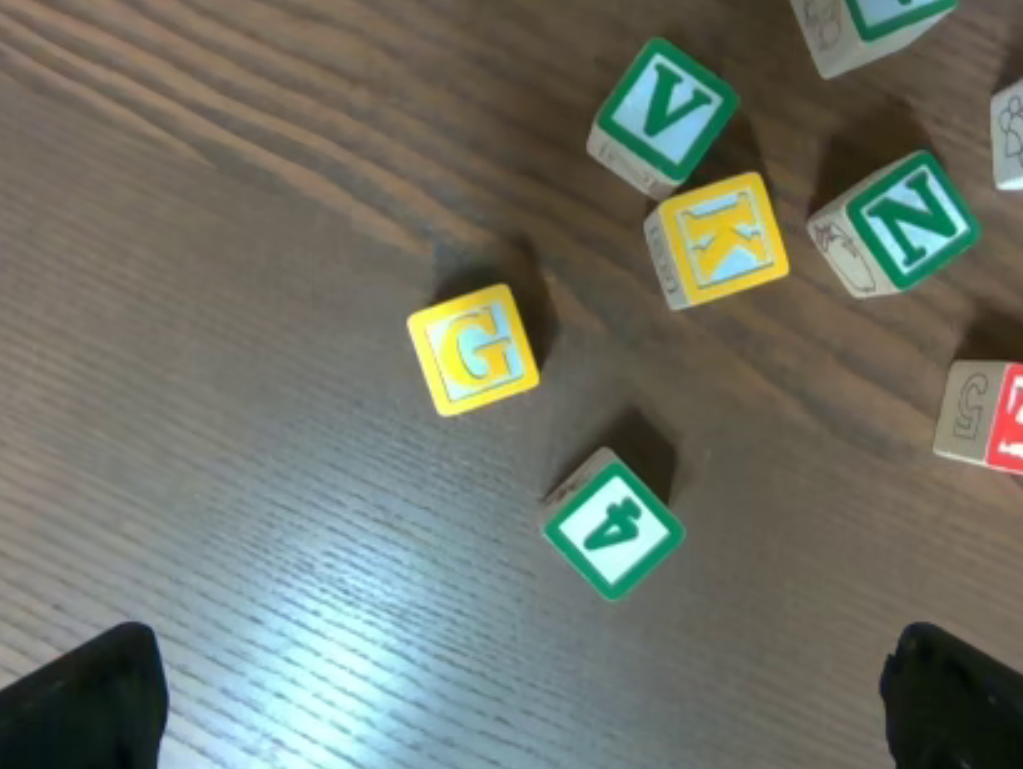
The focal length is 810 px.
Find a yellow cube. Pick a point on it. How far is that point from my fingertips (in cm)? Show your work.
Where the fingertips would meet: pixel (509, 673), depth: about 9.5 cm
Yellow cube: pixel (470, 338), depth: about 22.5 cm
Ahead = object depth - fingertip depth = 22.5 - 9.5 = 13.0 cm
Right of the fingertips: about -1.2 cm
Down from the fingertips: about -4.7 cm
Total distance = sqrt(ahead^2 + right^2 + down^2) = sqrt(13.0^2 + (-1.2)^2 + (-4.7)^2) = 13.9 cm
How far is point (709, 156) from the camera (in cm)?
25.3
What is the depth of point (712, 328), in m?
0.255
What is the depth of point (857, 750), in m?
0.261
